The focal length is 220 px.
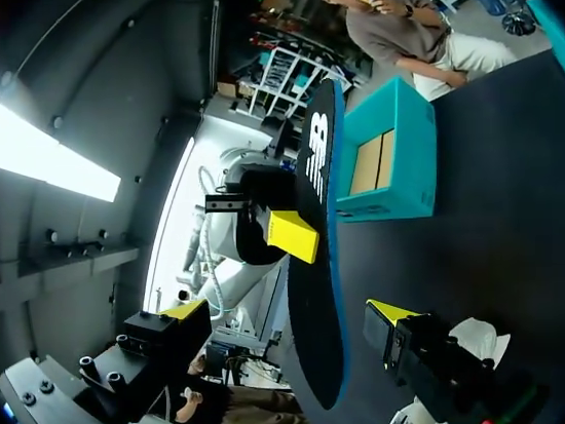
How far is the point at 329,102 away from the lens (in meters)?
0.109

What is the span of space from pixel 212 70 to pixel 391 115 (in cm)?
464.5

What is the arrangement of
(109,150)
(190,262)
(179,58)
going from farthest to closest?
(179,58) > (109,150) > (190,262)

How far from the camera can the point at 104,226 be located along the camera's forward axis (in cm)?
300.8

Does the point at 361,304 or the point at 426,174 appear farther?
the point at 361,304

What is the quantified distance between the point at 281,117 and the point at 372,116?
447.2 cm

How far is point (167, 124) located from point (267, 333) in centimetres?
498.0

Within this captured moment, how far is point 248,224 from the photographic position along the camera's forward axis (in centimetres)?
23.3

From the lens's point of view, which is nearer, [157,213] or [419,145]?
[419,145]

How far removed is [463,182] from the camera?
0.301 metres

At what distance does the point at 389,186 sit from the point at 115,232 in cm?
482.5

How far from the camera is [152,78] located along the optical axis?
285.6 centimetres

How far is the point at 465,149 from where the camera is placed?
0.304m

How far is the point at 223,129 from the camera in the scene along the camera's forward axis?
184.79 inches

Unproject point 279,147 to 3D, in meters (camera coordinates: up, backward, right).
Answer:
(1.110, -3.589, -0.047)

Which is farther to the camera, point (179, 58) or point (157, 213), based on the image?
point (157, 213)

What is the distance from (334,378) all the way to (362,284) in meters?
0.438

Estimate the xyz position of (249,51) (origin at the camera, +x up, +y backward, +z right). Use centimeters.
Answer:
(247.8, -262.9, -52.7)

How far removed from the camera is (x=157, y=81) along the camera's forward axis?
3067 mm

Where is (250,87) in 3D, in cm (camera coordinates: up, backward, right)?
(261.7, -396.7, -68.8)

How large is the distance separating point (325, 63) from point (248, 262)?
3489 millimetres

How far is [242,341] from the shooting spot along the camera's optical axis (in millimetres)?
1834

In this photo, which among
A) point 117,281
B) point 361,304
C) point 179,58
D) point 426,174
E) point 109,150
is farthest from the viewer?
point 117,281
